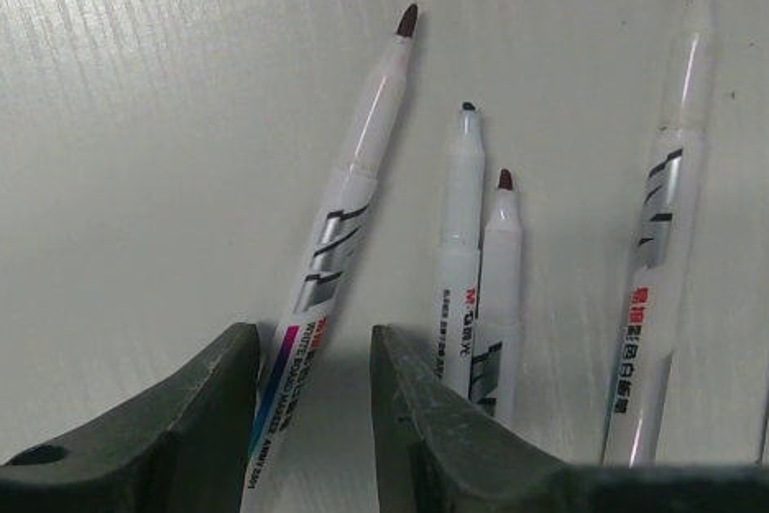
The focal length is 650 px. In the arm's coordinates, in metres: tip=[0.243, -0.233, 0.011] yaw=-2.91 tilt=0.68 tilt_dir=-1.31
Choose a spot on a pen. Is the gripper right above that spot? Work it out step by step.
Pen: pixel (653, 300)
Going straight down, the gripper lands at: (343, 343)
Gap right in the image ≈ 0.067 m
Gap up in the image ≈ 0.012 m
Image right, in the arm's axes = (cos(yaw), sin(yaw)) = (cos(-2.91), sin(-2.91)) = (-0.973, -0.230)
Image up, in the arm's axes = (-sin(yaw), cos(yaw)) = (0.230, -0.973)
Move = gap right * image right + gap up * image up = 0.067 * (-0.973, -0.230) + 0.012 * (0.230, -0.973) = (-0.062, -0.027) m
Goal = tip + move = (0.243, -0.233) + (-0.062, -0.027) = (0.181, -0.260) m
Length of the move = sqrt((-0.062)^2 + (-0.027)^2) = 0.068 m
Lined up (within 0.02 m)? 0.068 >= 0.02, so no
